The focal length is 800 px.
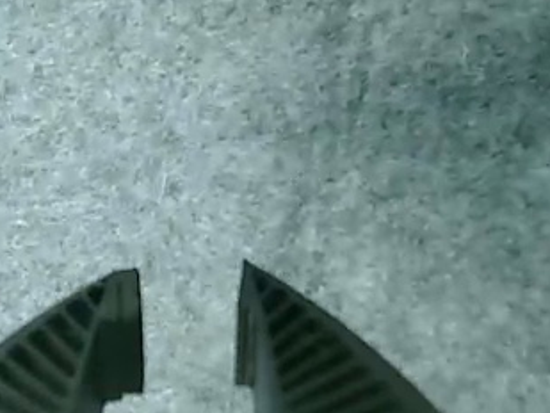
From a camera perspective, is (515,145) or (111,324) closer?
(111,324)

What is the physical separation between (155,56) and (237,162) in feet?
0.10

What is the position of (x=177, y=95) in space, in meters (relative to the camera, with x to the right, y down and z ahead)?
(-0.022, -0.025, 0.176)

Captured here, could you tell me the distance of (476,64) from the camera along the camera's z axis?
166mm

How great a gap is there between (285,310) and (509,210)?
67 mm

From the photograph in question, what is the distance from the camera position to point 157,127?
0.584 feet

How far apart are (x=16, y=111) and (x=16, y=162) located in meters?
0.01

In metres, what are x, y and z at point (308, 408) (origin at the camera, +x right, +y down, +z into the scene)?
(0.004, 0.025, 0.104)

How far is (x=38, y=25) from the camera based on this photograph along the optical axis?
177 mm

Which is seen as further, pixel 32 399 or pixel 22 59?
pixel 22 59

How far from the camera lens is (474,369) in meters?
0.18

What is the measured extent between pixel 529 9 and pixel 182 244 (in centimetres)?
8.8

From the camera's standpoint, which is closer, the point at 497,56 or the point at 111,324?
the point at 111,324

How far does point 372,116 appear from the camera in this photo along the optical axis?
0.563 ft

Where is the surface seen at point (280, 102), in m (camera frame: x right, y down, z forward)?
(0.001, -0.022, 0.173)

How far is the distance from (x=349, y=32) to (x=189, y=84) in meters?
0.04

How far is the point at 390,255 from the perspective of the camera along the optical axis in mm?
178

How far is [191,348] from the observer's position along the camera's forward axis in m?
0.19

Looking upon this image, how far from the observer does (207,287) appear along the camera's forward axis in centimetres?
18.5

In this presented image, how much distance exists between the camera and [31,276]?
190 millimetres

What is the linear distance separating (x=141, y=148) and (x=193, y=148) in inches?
0.48
